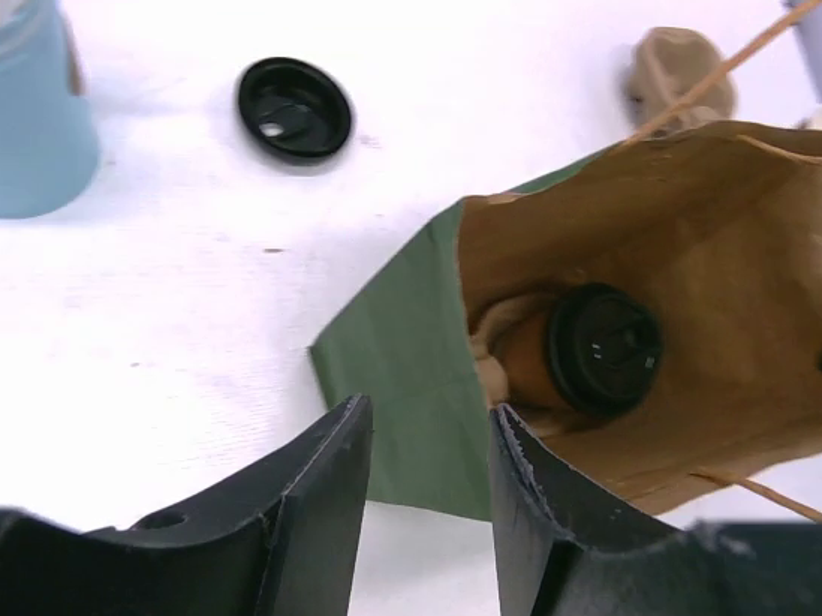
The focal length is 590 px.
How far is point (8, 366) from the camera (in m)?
0.355
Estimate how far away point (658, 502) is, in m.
0.261
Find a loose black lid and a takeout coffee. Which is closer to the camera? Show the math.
Loose black lid: pixel (294, 110), depth ≈ 46.4 cm
Takeout coffee: pixel (605, 348), depth ≈ 36.7 cm
Comparison: 36.7 < 46.4
Closer: takeout coffee
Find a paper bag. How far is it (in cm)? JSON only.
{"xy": [720, 234], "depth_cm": 34.4}
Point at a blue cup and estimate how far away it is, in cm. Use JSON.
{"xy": [24, 122], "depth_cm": 30.8}
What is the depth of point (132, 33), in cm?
43.6
